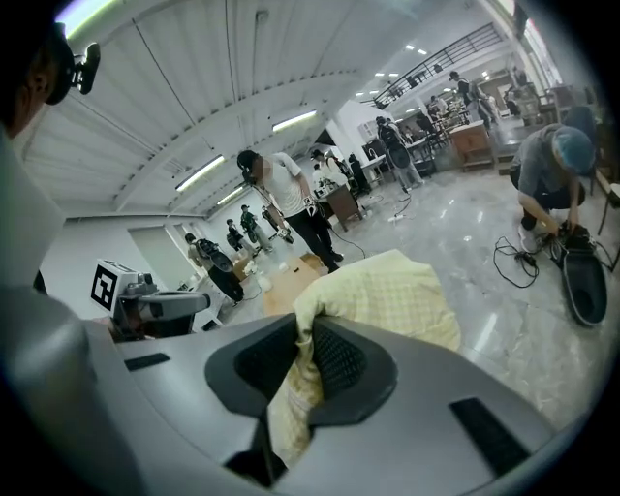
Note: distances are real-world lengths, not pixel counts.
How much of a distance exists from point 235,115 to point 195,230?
4.044 metres

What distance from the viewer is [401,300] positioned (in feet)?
0.382

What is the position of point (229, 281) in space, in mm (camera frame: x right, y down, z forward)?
(-1474, 716, 2555)

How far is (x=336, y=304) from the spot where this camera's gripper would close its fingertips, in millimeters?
31

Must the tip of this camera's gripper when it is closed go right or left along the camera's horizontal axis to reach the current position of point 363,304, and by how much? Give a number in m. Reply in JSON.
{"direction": "right", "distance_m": 0.055}

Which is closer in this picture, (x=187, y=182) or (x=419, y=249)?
(x=419, y=249)

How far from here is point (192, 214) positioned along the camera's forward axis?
427.5 centimetres

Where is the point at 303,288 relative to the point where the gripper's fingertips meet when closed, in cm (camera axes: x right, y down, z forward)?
(-1.5, 26.7, 92.3)

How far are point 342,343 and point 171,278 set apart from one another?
3700 mm

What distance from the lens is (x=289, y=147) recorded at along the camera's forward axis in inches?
190.78

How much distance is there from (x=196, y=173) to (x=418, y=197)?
4.065 m

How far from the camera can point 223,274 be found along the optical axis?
2469 mm

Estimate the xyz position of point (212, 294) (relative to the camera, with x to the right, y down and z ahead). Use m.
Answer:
(-1.882, 1.007, 2.561)

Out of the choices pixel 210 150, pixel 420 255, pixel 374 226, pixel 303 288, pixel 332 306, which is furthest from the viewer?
pixel 210 150

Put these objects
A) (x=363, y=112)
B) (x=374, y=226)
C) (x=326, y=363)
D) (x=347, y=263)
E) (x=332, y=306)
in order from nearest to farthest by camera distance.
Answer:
1. (x=326, y=363)
2. (x=332, y=306)
3. (x=347, y=263)
4. (x=374, y=226)
5. (x=363, y=112)

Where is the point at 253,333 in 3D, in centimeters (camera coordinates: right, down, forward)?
(-3.1, 5.2, 7.4)

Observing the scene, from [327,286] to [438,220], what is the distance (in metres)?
1.980

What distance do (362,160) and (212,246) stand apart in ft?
14.984

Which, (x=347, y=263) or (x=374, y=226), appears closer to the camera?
(x=347, y=263)

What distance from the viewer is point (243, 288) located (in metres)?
3.134

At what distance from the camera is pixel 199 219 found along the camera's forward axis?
14.512ft

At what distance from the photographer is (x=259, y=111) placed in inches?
87.39

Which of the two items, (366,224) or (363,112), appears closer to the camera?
(366,224)

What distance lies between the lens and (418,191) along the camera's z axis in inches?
86.47

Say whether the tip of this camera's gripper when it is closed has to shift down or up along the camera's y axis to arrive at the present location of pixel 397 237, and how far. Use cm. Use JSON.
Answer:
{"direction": "up", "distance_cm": 12.5}

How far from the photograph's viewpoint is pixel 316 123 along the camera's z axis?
4.001 meters

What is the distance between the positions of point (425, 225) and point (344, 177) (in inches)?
63.80
